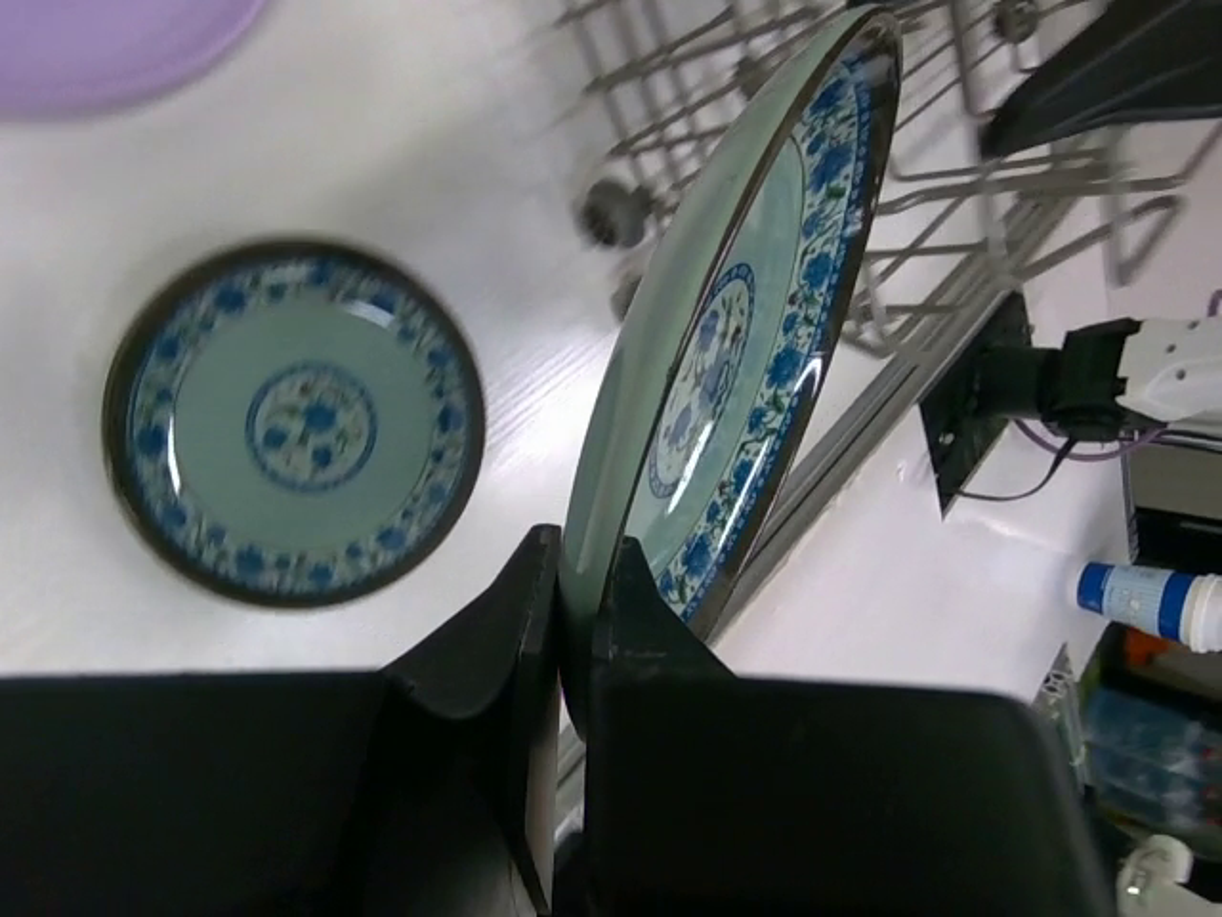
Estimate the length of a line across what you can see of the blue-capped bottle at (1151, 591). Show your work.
Actual size ≈ 7.5 cm
Edges: (1146, 633), (1154, 568)
Size in pixels = sqrt((1154 - 1146)^2 + (633 - 568)^2) = 65 px
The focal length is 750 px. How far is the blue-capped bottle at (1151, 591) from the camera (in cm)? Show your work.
Depth = focal length * actual size / size in pixels = 750 * 7.5 / 65 = 86.5 cm
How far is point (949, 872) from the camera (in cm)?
2.9
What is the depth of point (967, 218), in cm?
63.6
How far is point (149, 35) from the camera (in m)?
0.245
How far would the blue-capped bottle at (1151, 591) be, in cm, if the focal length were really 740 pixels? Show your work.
Depth = focal length * actual size / size in pixels = 740 * 7.5 / 65 = 85.4 cm
